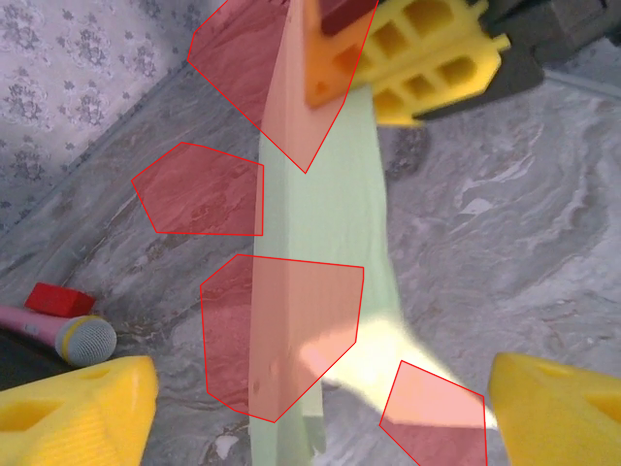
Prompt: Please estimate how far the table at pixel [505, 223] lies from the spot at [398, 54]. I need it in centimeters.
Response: 37.6

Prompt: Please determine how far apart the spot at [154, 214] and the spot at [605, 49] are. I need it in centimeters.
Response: 65.6

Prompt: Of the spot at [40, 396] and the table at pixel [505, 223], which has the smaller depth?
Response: spot at [40, 396]

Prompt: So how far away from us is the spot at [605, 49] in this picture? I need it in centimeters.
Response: 52.4

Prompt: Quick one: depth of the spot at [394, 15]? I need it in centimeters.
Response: 8.9

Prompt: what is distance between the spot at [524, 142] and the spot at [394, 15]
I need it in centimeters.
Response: 45.6

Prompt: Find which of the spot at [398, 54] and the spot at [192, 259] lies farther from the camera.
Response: spot at [192, 259]

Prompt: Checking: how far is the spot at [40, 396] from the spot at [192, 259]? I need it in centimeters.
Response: 39.5

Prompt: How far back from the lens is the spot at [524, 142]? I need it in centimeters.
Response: 47.0

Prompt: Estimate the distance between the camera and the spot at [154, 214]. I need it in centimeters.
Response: 49.5

